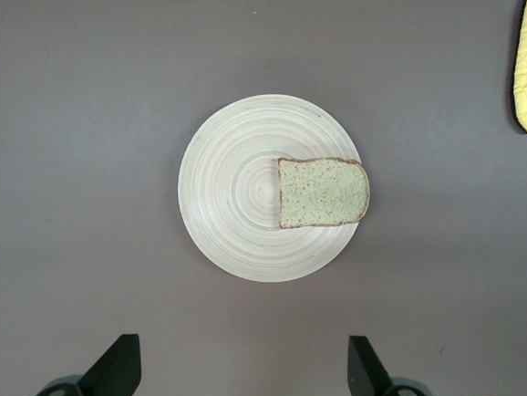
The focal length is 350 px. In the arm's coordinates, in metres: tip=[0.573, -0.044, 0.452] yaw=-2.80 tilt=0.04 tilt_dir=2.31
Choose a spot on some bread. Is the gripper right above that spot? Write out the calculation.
Bread: at (323, 191)
Going straight down, the gripper lands at: (256, 226)
Error right in the picture: about 0.107 m
Error up in the picture: about 0.060 m
Picture right, in the arm's axes = (cos(yaw), sin(yaw)) = (cos(-2.80), sin(-2.80)) = (-0.942, -0.335)
Picture up, in the arm's axes = (-sin(yaw), cos(yaw)) = (0.335, -0.942)
Move = error right * picture right + error up * picture up = 0.107 * (-0.942, -0.335) + 0.060 * (0.335, -0.942) = (-0.081, -0.092) m
New position = tip + move = (0.573, -0.044) + (-0.081, -0.092) = (0.492, -0.136) m
Length of the move = sqrt((-0.081)^2 + (-0.092)^2) = 0.123 m
Lined up (within 0.02 m)? 0.123 >= 0.02, so no
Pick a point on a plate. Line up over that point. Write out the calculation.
Plate: at (228, 178)
Going straight down, the gripper lands at: (256, 226)
Error right in the picture: about -0.045 m
Error up in the picture: about 0.082 m
Picture right, in the arm's axes = (cos(yaw), sin(yaw)) = (cos(-2.80), sin(-2.80)) = (-0.942, -0.335)
Picture up, in the arm's axes = (-sin(yaw), cos(yaw)) = (0.335, -0.942)
Move = error right * picture right + error up * picture up = -0.045 * (-0.942, -0.335) + 0.082 * (0.335, -0.942) = (0.070, -0.062) m
New position = tip + move = (0.573, -0.044) + (0.070, -0.062) = (0.643, -0.106) m
Length of the move = sqrt(0.070^2 + (-0.062)^2) = 0.094 m
Lined up already (within 0.02 m)? 0.094 >= 0.02, so no
